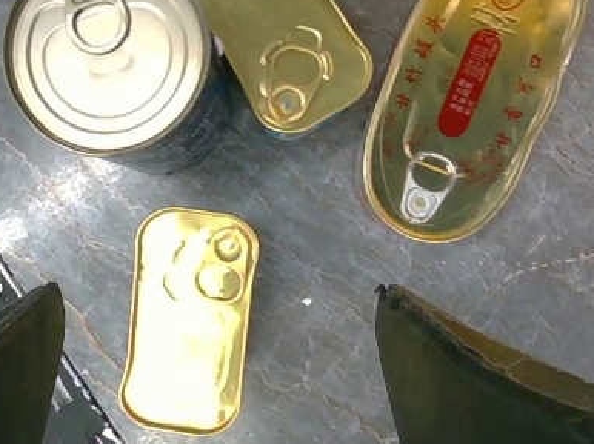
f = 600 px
Measured lengthwise in real life, which is shorter, the oval gold tin at (465, 103) or the rectangular tin at (196, 257)?
=> The rectangular tin.
If the oval gold tin at (465, 103) had to go to where the dark round can at (113, 65) is, what would the move be in the camera's left/right, up/down and forward/back directions?
=> Left: 14.6 centimetres, up: 0.2 centimetres, back: 5.3 centimetres.
The rectangular tin at (196, 257) is the destination. Which way should the oval gold tin at (465, 103) be pushed: left or right?
=> Left.
vertically in the picture, does the oval gold tin at (465, 103) go down or up to reach the rectangular tin at (196, 257)?
=> Down.
